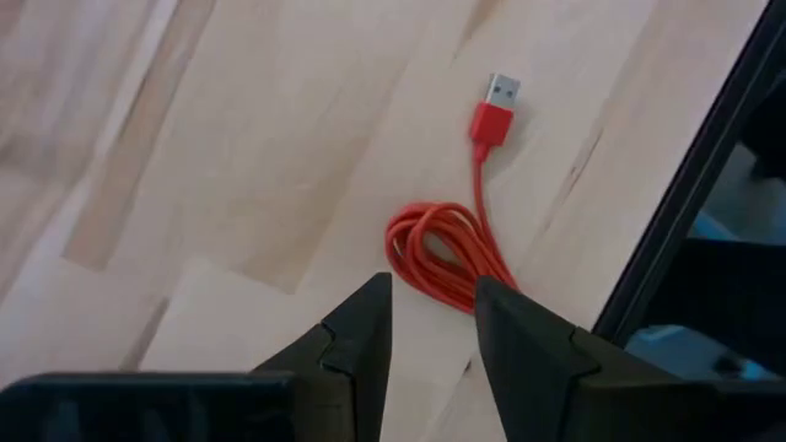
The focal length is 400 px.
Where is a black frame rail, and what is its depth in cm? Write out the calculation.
Position in the image: (689, 184)
Endpoints: (681, 162), (715, 180)
Size in pixels = sqrt((715 - 681)^2 + (180 - 162)^2) = 38 px
True size: about 2.0 cm
Depth = focal length * true size / size in pixels = 400 * 2.0 / 38 = 21.1 cm
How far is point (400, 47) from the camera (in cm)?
16.9
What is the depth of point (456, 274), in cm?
17.9
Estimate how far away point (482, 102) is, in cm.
17.4
